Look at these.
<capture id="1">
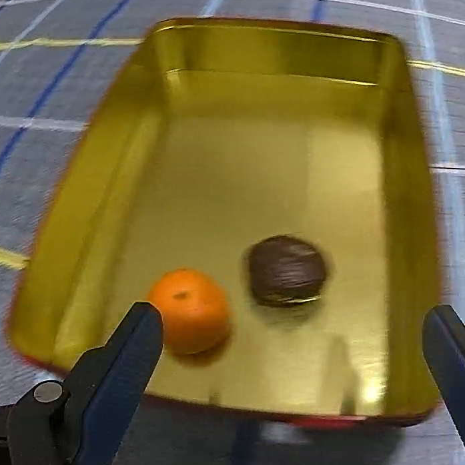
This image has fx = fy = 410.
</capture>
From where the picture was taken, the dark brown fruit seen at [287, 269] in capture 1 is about 177 millimetres away.
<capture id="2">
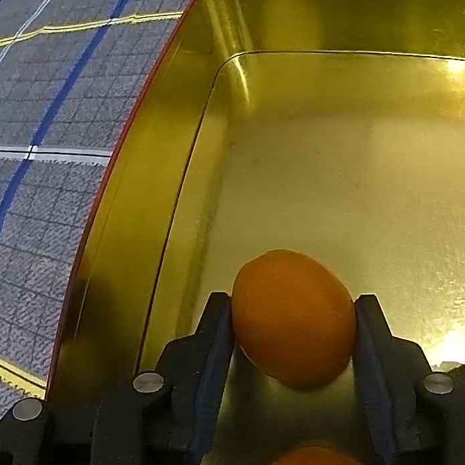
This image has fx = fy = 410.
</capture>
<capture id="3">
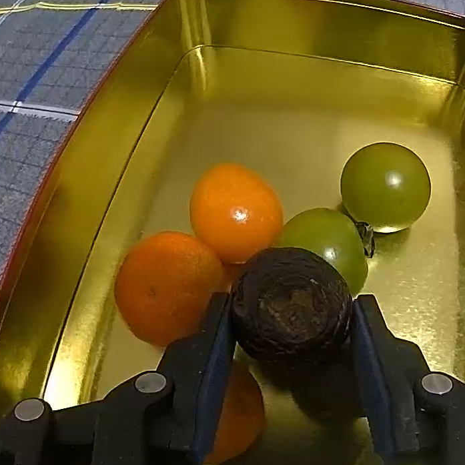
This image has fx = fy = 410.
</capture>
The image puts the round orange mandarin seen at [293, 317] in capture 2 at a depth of 99 millimetres.
